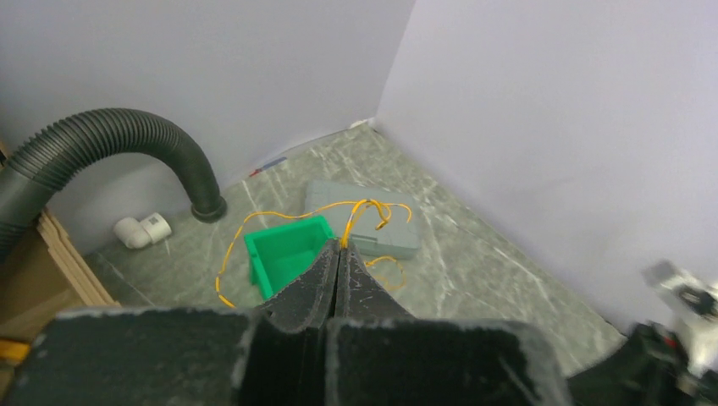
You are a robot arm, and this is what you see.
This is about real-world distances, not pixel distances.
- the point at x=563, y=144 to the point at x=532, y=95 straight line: 9.7 centimeters.
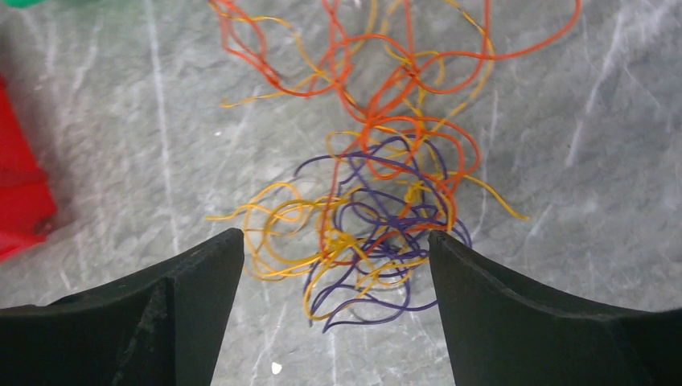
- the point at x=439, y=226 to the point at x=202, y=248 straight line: 13.9 centimeters.
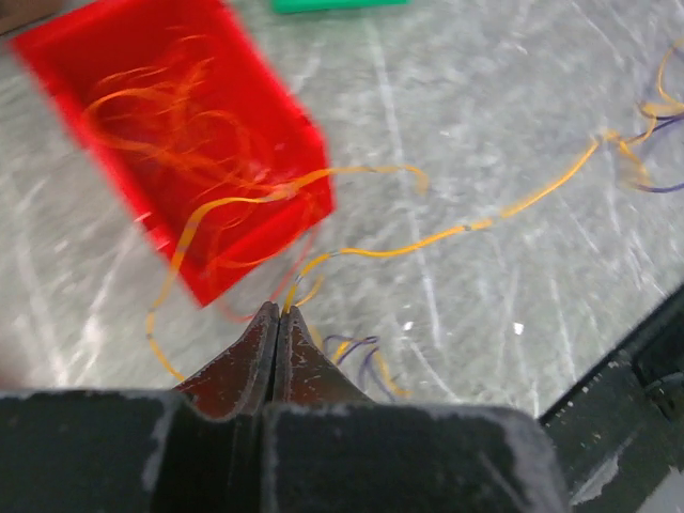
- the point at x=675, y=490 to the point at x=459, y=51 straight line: 44.8 centimeters.
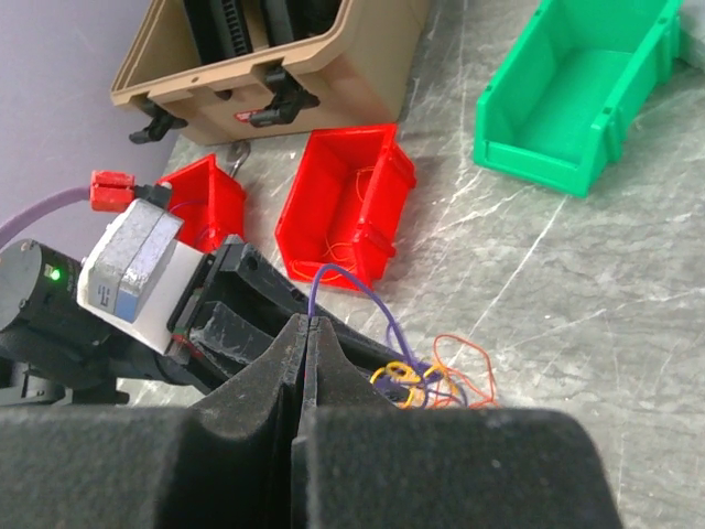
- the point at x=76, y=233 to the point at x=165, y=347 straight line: 69.8 centimeters.
